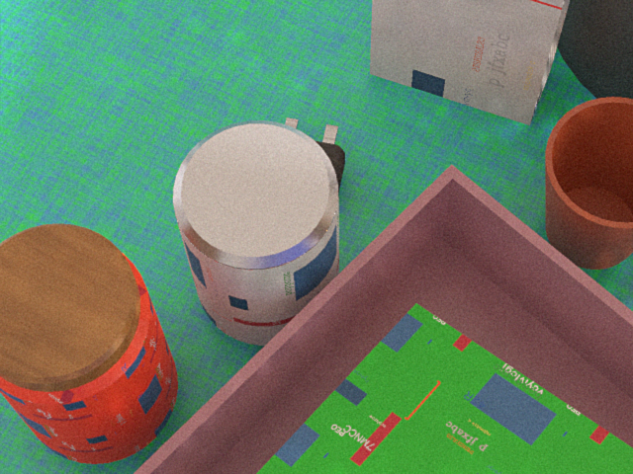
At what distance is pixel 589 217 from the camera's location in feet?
1.98

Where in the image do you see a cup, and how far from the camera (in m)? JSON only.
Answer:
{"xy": [591, 183], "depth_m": 0.685}

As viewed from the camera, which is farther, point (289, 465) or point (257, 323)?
point (257, 323)

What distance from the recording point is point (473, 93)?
2.296ft

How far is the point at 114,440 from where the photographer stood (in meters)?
0.60

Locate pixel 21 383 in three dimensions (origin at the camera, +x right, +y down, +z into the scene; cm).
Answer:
(-12.1, 6.0, 52.7)

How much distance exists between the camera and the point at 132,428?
599 mm

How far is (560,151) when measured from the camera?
641 millimetres

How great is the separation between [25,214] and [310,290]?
179 millimetres

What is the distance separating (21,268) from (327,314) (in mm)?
146

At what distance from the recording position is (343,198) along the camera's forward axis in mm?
692

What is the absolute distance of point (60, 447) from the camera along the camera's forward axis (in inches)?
23.99

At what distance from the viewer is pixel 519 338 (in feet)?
2.15

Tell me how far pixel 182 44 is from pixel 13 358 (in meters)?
0.27

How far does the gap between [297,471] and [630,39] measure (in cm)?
27.6

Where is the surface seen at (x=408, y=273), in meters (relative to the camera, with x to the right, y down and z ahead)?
(0.048, 0.019, 0.671)

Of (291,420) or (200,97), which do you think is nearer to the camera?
(291,420)

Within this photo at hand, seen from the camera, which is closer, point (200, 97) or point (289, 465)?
point (289, 465)

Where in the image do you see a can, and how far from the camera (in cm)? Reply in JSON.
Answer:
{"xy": [257, 225], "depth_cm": 56.6}
